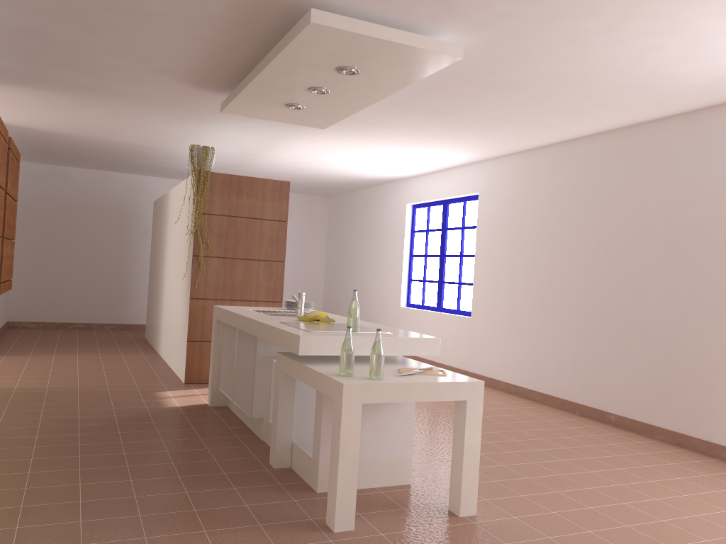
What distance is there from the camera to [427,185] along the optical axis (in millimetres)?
8255

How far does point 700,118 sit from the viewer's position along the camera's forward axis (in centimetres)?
465

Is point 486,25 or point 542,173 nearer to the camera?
point 486,25

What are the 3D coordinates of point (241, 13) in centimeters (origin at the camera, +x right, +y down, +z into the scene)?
(-66, -141, 341)

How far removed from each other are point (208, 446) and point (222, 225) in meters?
2.61

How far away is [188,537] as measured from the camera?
2573 mm

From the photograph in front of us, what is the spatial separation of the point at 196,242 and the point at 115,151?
9.84 feet

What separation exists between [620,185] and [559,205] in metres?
0.73

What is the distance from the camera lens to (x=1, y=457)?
11.2 ft

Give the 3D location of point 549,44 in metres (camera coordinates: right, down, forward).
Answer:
(1.07, -1.30, 3.59)

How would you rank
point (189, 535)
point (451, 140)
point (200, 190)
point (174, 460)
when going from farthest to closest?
1. point (451, 140)
2. point (200, 190)
3. point (174, 460)
4. point (189, 535)

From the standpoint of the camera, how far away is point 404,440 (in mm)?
3391

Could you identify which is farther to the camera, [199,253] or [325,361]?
[199,253]

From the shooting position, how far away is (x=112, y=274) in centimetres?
996

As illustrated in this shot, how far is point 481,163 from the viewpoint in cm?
717

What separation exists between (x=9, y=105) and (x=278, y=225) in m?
2.73

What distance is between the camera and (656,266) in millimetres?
4923

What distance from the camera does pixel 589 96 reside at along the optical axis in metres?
4.51

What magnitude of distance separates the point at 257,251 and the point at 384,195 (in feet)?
12.0

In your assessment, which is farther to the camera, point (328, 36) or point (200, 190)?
point (200, 190)

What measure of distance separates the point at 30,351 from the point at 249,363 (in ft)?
14.3

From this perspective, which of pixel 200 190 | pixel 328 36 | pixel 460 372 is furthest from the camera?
pixel 460 372

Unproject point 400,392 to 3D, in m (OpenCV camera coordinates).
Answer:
(0.17, 0.54, 2.83)
